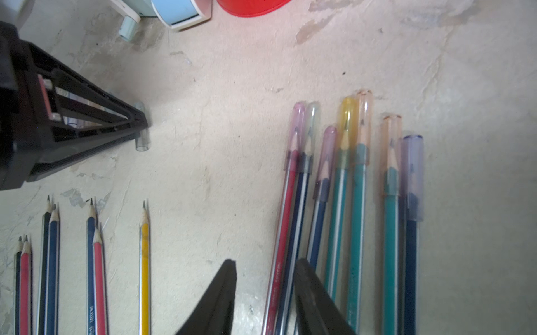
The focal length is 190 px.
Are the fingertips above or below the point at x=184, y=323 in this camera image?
In the camera image, the fingertips are above the point at x=184, y=323.
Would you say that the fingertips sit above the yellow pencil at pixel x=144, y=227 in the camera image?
No.
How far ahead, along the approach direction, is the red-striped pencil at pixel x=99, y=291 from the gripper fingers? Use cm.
Around 3.5 cm to go.
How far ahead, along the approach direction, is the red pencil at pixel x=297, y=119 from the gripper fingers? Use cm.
Around 7.5 cm to go.
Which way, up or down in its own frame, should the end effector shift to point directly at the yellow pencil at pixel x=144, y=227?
For pointing at the yellow pencil at pixel x=144, y=227, the required vertical shift in the gripper's own frame is down.
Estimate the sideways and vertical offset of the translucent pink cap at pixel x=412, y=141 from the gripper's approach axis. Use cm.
Move the gripper 8.7 cm right and 5.0 cm up.
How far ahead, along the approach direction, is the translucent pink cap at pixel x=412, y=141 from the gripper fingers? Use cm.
Around 4.5 cm to go.
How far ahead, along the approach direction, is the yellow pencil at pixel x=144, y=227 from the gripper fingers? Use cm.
Around 5.6 cm to go.
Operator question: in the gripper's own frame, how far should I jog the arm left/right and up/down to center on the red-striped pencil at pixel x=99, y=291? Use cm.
In gripper coordinates, pointing the fingers straight at the red-striped pencil at pixel x=99, y=291 calls for a shift of 14.1 cm left and 7.2 cm down.
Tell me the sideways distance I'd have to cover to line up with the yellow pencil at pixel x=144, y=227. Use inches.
4.0 in left, more or less.
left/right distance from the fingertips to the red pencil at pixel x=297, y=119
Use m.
Looks like 0.022 m right.
